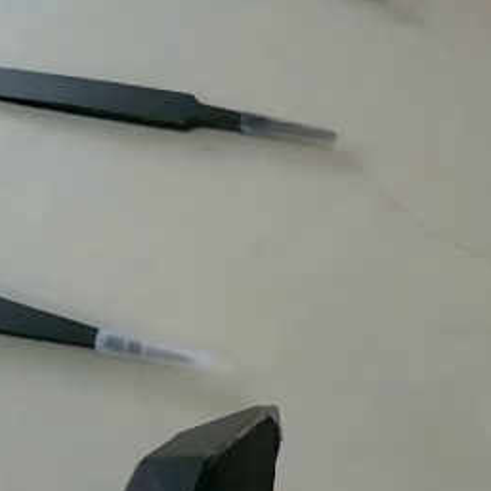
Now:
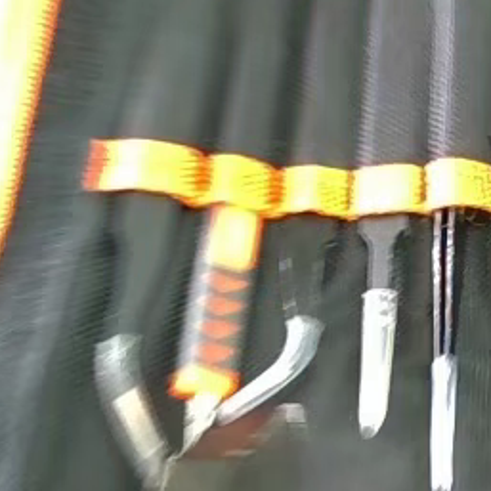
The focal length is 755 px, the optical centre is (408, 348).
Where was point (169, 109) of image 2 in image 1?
out of view
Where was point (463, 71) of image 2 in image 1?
out of view
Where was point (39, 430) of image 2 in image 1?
out of view
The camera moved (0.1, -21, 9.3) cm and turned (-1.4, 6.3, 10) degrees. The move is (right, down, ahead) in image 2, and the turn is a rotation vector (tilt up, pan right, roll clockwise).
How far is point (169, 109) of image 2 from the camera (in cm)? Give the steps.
Same point in image 1: out of view, so can't triangulate
Depth by eye ≈ 15.0 cm
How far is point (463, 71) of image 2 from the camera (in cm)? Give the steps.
Same point in image 1: out of view, so can't triangulate
Depth by eye ≈ 15.8 cm
